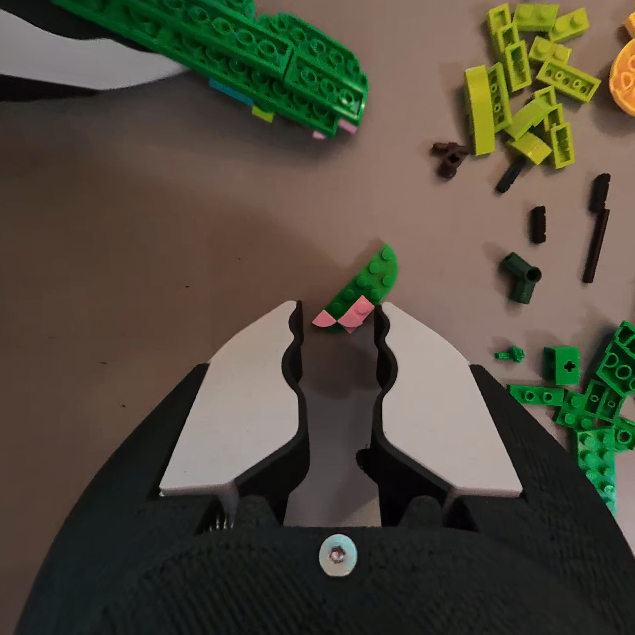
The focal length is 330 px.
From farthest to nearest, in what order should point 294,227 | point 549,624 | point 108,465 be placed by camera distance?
point 294,227 > point 108,465 > point 549,624

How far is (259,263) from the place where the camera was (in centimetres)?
15.2

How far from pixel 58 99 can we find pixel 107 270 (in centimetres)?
7.6

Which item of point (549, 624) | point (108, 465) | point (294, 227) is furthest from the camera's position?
point (294, 227)

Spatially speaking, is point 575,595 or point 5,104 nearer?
point 575,595

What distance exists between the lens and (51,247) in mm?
161

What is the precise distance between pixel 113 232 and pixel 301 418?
135 mm

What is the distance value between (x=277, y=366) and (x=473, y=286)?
10.0cm

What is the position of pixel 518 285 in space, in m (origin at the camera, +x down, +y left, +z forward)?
(-0.014, -0.088, 0.136)

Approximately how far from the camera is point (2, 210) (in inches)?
6.39

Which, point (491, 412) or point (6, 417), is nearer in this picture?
point (491, 412)

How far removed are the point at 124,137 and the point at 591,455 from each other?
0.820 feet

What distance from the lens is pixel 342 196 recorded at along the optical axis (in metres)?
0.15

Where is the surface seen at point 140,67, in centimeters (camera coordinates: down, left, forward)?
(-9.6, 6.7, 13.6)

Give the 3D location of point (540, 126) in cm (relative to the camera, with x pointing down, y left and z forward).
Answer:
(-8.1, -9.6, 13.5)

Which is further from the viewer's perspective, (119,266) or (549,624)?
(119,266)

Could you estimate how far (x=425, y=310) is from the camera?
0.480 ft

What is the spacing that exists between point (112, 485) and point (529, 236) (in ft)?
0.55

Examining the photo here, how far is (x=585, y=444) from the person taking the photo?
13.4cm

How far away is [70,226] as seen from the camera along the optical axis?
0.16 metres

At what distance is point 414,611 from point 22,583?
0.735 ft

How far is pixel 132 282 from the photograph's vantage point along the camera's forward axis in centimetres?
15.8

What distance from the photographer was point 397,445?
0.07 metres
